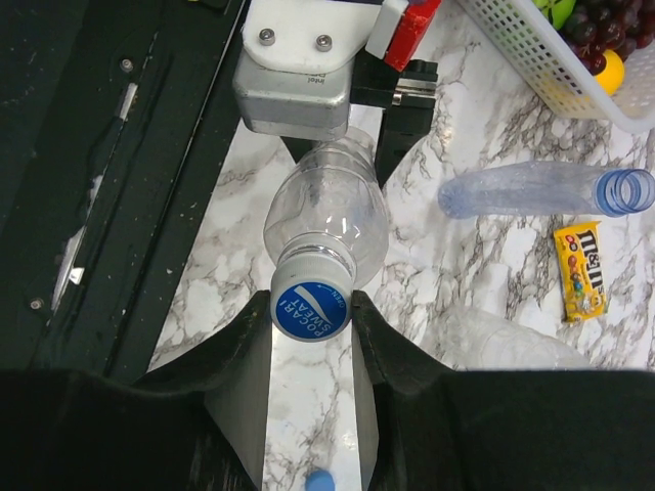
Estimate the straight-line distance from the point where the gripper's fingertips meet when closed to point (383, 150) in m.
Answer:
0.12

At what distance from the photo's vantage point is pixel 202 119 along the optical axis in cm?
40.5

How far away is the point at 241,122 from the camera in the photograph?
0.41 meters

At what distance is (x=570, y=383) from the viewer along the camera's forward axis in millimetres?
33

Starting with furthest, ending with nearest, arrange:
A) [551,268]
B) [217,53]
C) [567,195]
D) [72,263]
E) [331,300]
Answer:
[551,268] → [217,53] → [72,263] → [567,195] → [331,300]

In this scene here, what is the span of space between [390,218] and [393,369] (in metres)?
0.38

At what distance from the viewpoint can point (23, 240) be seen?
366 mm

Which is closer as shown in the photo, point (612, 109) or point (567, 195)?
point (567, 195)

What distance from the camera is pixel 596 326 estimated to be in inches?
20.82

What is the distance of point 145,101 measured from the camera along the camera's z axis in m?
0.39

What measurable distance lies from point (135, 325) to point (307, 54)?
14.05 inches

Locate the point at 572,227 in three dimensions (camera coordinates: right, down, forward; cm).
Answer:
(30.1, -2.5, 49.5)

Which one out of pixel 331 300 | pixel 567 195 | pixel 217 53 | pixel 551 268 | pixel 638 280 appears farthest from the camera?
pixel 638 280

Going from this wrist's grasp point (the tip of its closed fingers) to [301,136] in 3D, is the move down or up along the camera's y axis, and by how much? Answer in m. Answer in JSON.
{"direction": "up", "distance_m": 0.063}

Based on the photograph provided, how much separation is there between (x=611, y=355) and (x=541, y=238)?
0.649 ft

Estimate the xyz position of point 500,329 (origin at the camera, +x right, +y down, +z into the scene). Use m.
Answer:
(0.160, 0.077, 0.375)

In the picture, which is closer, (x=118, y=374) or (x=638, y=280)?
(x=118, y=374)

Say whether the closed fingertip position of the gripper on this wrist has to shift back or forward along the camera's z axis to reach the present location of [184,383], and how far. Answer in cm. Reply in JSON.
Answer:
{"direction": "back", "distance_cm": 8.0}

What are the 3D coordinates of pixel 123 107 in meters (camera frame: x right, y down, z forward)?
(-0.198, -0.134, 0.381)

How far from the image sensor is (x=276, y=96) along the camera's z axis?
137mm

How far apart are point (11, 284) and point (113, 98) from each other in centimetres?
19.7

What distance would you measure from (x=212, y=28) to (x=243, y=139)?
4.48 inches

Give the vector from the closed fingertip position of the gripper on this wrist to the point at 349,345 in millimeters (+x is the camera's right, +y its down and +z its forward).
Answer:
(28, 89, 300)

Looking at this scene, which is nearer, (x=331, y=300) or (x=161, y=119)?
(x=331, y=300)

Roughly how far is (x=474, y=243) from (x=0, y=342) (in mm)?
498

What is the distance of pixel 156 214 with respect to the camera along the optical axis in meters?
0.40

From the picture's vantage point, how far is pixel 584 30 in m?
0.39
